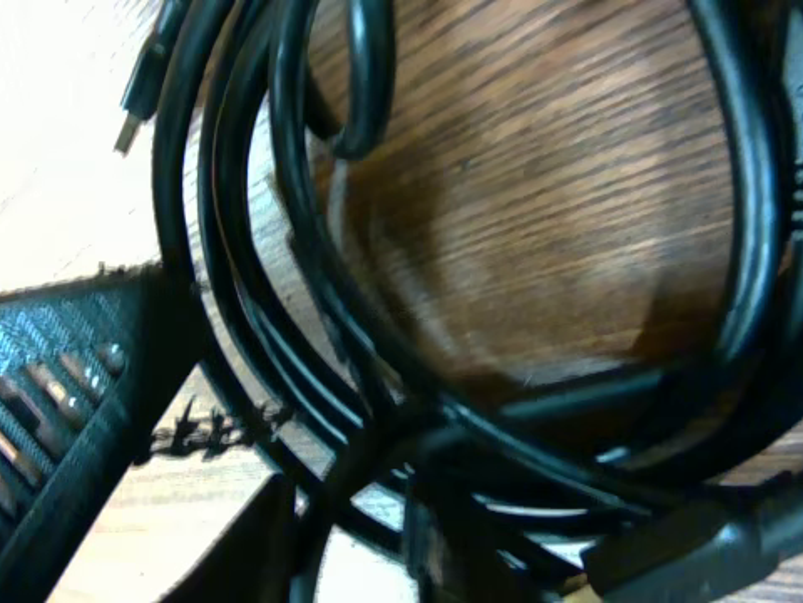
1. How far are you from the black plug at (153, 61)? Measure from the fingertips.
10.6 centimetres.
